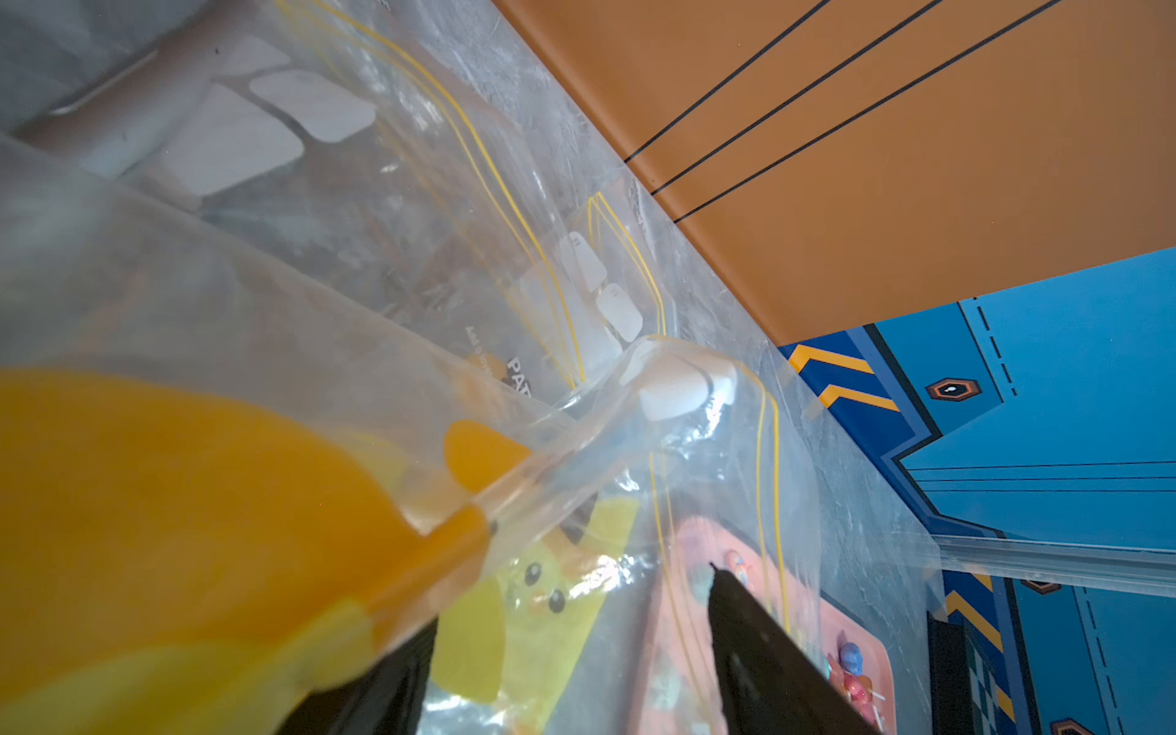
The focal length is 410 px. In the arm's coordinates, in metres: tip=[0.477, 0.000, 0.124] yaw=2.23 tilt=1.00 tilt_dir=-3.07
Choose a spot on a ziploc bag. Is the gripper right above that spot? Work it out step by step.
Ziploc bag: pixel (337, 151)
Going straight down, the gripper lands at: (413, 553)
Offset right in the picture ≈ -0.051 m
Offset up in the picture ≈ 0.157 m
Picture right, in the arm's axes = (cos(yaw), sin(yaw)) = (cos(2.23), sin(2.23)) = (-0.612, 0.790)
Picture up, in the arm's axes = (-sin(yaw), cos(yaw)) = (-0.790, -0.612)
Move = offset right × picture right + offset up × picture up = -0.051 × (-0.612, 0.790) + 0.157 × (-0.790, -0.612) = (-0.093, -0.136) m
New position = tip + move = (0.477, 0.000) + (-0.093, -0.136) = (0.384, -0.136) m
Distance to move = √((-0.093)² + (-0.136)²) = 0.165 m
Lined up (within 0.02 m)? 0.165 ≥ 0.02, so no
